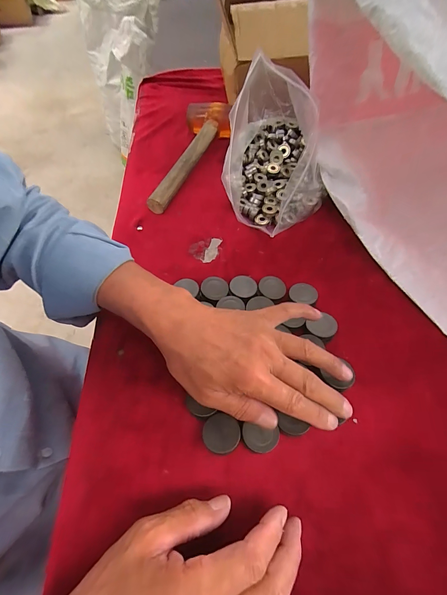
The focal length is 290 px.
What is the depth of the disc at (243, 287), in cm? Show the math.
Edges: (229, 286), (257, 287)
Actual size ≈ 3.4 cm
Size in the image = √((257 − 229)² + (287 − 286)²) = 28 px
Depth = focal length × actual size / size in the image = 290 × 3.4 / 28 = 35.2 cm
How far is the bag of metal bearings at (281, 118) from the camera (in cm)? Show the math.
Edges: (258, 51), (275, 235)
Actual size ≈ 26.6 cm
Size in the image = √((275 − 258)² + (235 − 51)²) = 185 px
Depth = focal length × actual size / size in the image = 290 × 26.6 / 185 = 41.7 cm
